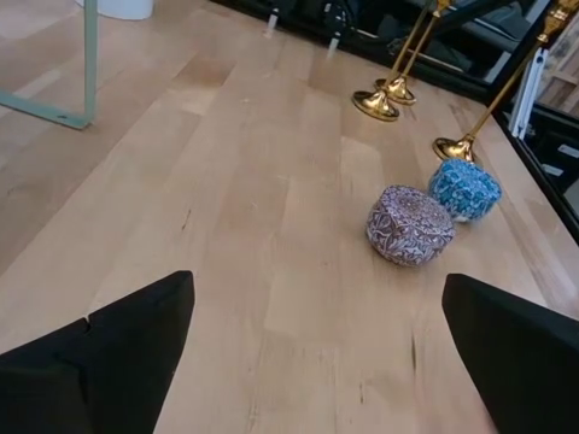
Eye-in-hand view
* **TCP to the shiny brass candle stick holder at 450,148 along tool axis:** 16 in.
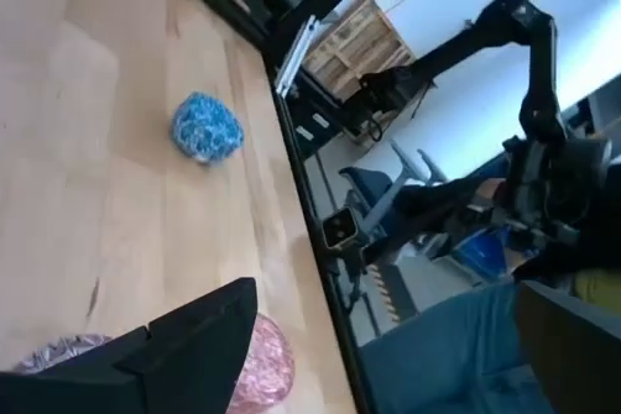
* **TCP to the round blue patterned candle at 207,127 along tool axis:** 10 in.
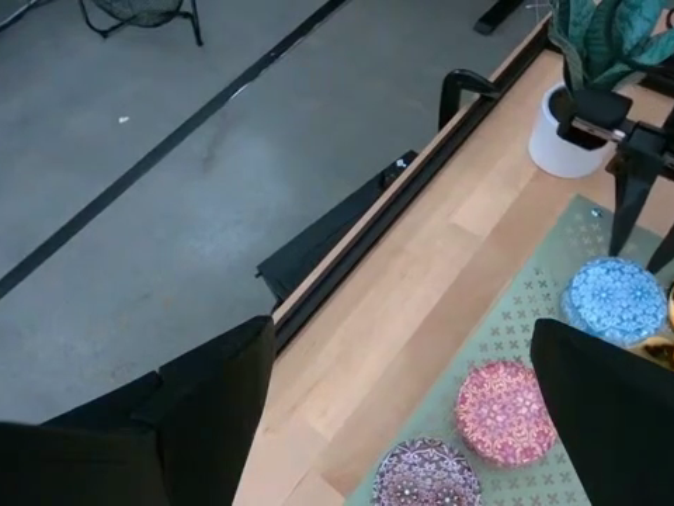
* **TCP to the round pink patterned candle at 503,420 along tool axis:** 5 in.
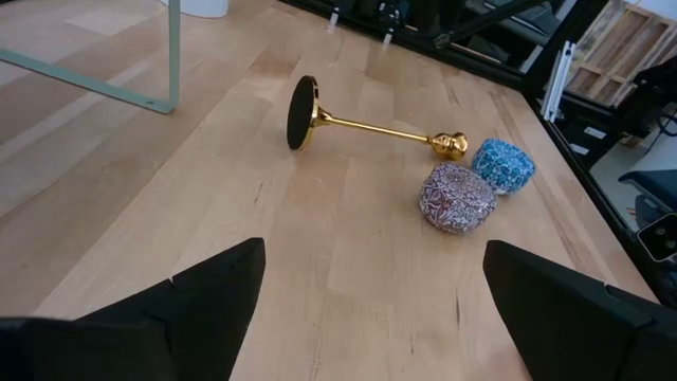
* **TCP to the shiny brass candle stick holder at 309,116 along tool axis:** 8 in.
